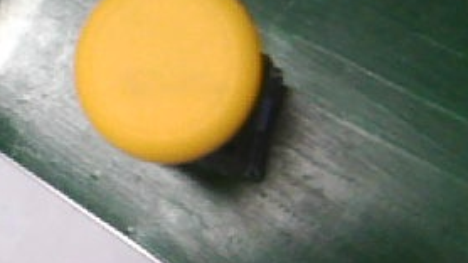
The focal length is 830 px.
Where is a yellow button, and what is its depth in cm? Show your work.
Location: (169, 71)
Endpoints: (76, 66), (261, 66)
Size in pixels = 261 - 76 = 185 px
True size ≈ 3.7 cm
Distance from the camera = focal length × true size / size in pixels = 830 × 3.7 / 185 = 16.6 cm
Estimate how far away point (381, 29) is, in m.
0.228
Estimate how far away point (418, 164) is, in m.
0.224
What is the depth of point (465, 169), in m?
0.222
